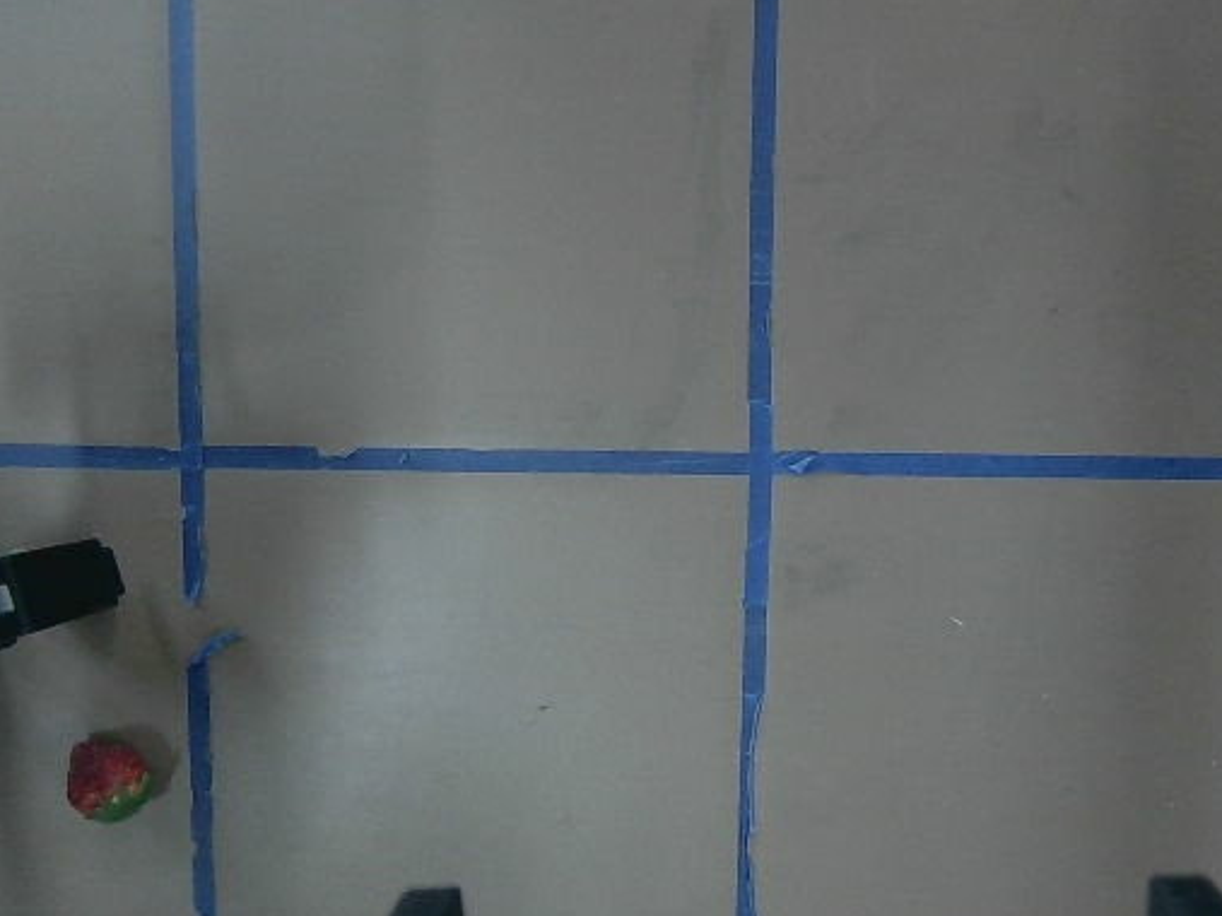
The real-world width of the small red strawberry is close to three centimetres.
